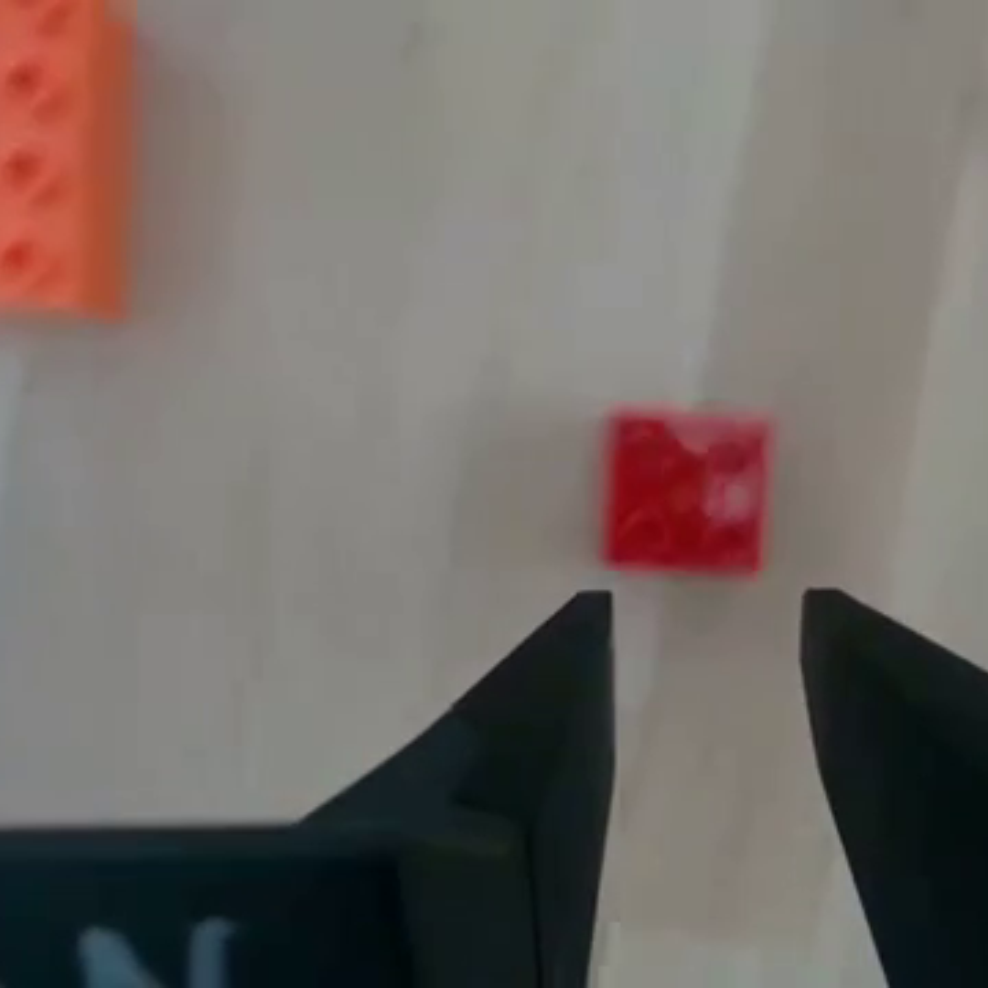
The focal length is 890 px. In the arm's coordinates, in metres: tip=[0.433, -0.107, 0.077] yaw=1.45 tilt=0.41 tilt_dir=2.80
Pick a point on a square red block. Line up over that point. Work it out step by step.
Square red block: at (687, 495)
Going straight down, the gripper lands at: (626, 594)
Error right in the picture ≈ 0.010 m
Error up in the picture ≈ 0.020 m
Picture right, in the arm's axes = (cos(yaw), sin(yaw)) = (cos(1.45), sin(1.45)) = (0.121, 0.993)
Picture up, in the arm's axes = (-sin(yaw), cos(yaw)) = (-0.993, 0.121)
Move = error right × picture right + error up × picture up = 0.010 × (0.121, 0.993) + 0.020 × (-0.993, 0.121) = (-0.019, 0.012) m
New position = tip + move = (0.433, -0.107) + (-0.019, 0.012) = (0.414, -0.095) m
Distance to move = √((-0.019)² + 0.012²) = 0.022 m
Lined up before the move (within 0.02 m)? 0.022 ≥ 0.02, so no
